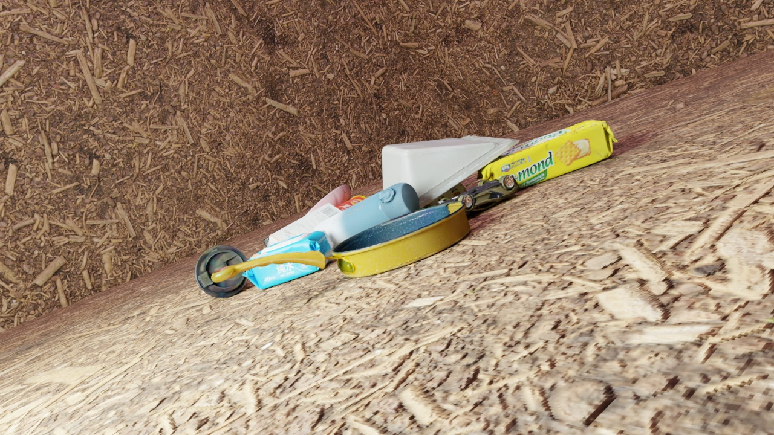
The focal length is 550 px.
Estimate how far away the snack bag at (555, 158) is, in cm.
100.3
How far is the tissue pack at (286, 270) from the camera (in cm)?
92.9
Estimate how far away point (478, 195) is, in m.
0.88
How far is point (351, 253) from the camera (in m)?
0.70
